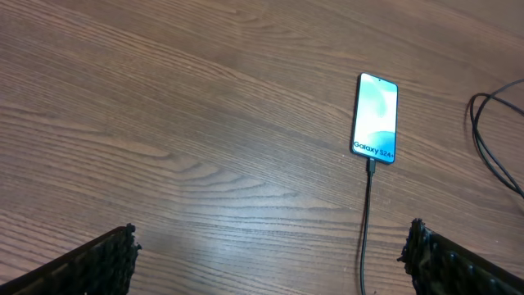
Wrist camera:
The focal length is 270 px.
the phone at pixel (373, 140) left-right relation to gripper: right
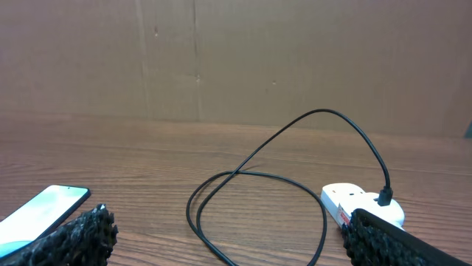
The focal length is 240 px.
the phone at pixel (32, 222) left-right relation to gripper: left
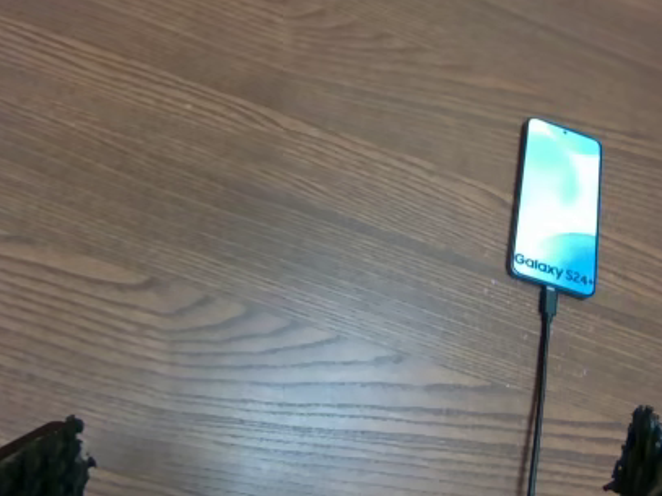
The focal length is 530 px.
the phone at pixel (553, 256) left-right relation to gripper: right
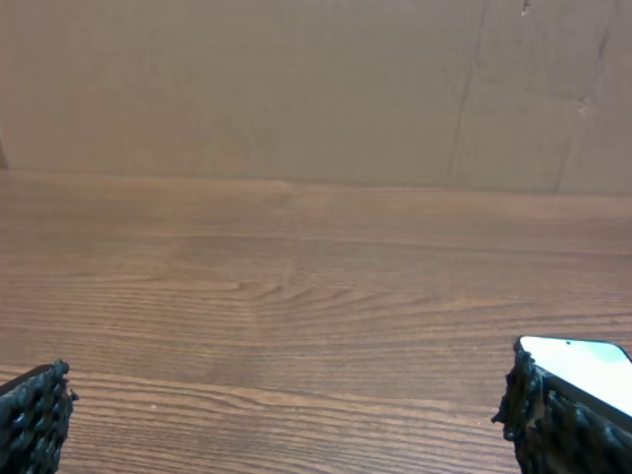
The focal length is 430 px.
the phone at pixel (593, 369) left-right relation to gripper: right
